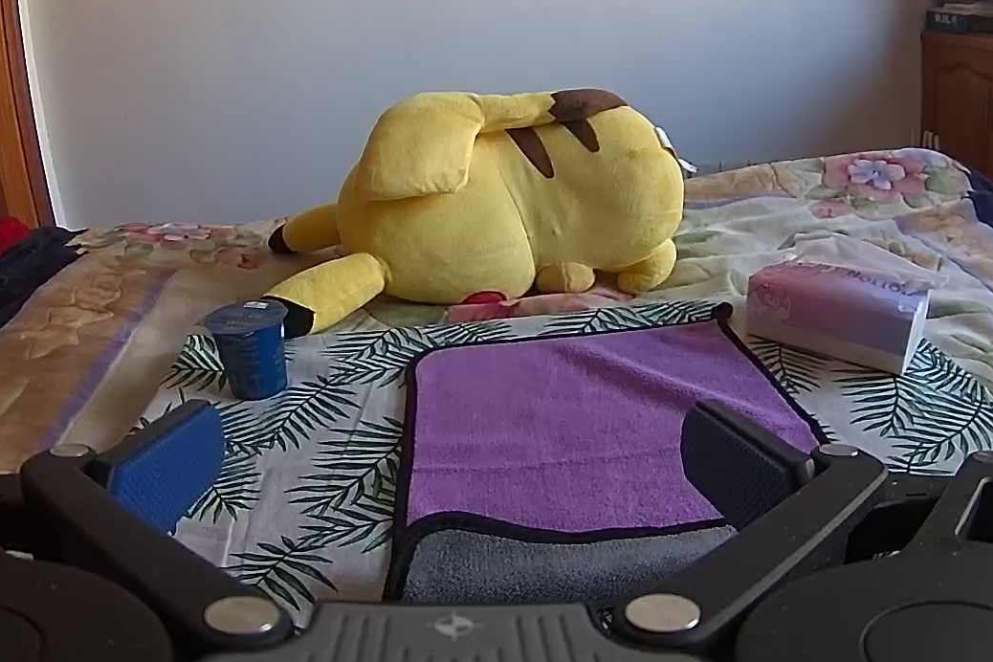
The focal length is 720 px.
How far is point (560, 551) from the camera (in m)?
0.34
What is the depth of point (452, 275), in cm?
72.1
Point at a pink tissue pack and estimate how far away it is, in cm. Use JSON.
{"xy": [839, 311], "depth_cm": 51.3}
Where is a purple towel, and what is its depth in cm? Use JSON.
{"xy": [585, 421], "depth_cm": 48.0}
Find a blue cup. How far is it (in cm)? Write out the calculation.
Location: (251, 349)
Edges: (246, 301), (246, 400)
Size in the image = 400 − 301 = 99 px
Physical size ≈ 8.0 cm
Depth = focal length × physical size ÷ size in the image = 720 × 8.0 ÷ 99 = 58.2 cm
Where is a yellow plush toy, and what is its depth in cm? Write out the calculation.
Location: (509, 201)
Edges: (336, 200), (684, 194)
Size in the image = √((684 − 336)² + (200 − 194)²) = 348 px
Physical size ≈ 37.5 cm
Depth = focal length × physical size ÷ size in the image = 720 × 37.5 ÷ 348 = 77.6 cm
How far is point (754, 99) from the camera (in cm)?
171.0
